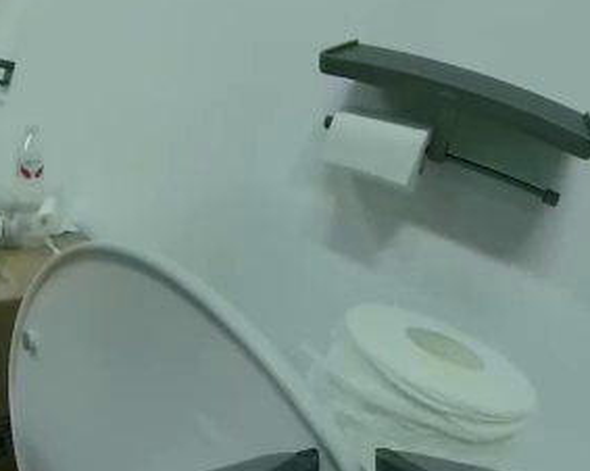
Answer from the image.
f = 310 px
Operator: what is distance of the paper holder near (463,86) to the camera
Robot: 0.260 m
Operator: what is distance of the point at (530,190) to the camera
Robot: 0.279 m
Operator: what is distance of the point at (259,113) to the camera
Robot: 0.464 m
